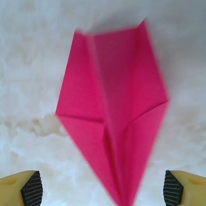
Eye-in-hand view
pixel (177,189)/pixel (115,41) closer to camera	pixel (177,189)
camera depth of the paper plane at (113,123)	22.5cm
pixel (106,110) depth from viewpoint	22.8cm
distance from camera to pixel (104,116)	23.1cm
